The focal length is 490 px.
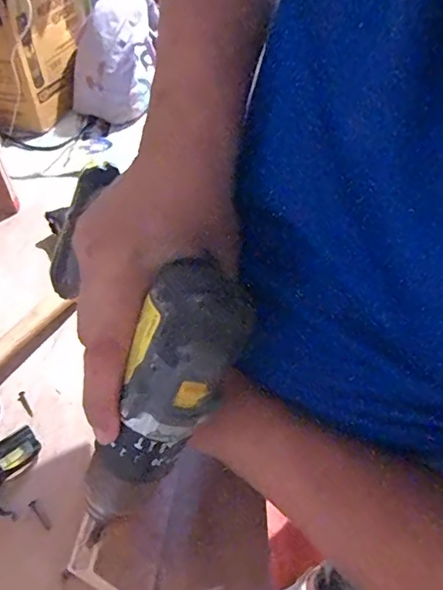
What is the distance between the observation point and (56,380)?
0.507m

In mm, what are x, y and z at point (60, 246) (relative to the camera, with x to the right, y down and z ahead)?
(-131, -39, 392)

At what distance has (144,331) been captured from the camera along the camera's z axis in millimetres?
238

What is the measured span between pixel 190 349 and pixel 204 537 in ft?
0.763

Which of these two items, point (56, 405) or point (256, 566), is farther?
point (56, 405)

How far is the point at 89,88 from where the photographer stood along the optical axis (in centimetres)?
86.0

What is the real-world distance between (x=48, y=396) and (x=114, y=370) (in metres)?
0.284

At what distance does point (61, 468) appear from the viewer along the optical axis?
44.1 cm

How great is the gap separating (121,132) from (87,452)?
23.93 inches

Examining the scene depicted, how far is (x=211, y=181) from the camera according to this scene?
0.971ft

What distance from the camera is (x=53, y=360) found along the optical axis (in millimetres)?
524

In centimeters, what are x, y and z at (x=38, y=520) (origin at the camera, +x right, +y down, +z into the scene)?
(-15.6, 19.2, 40.7)

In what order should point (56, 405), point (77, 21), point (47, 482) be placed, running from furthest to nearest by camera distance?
1. point (77, 21)
2. point (56, 405)
3. point (47, 482)

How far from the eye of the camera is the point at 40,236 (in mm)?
681

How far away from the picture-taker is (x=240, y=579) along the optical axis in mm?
372

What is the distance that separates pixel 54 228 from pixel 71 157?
20.2 cm

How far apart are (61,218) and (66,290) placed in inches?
11.63

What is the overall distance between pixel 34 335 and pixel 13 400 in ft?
0.240

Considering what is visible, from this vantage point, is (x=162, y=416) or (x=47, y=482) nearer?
(x=162, y=416)

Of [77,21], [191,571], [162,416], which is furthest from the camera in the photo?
[77,21]

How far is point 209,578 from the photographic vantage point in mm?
373

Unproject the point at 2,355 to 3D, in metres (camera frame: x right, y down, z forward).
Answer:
(-0.226, 0.062, 0.497)

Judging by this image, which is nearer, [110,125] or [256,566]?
[256,566]
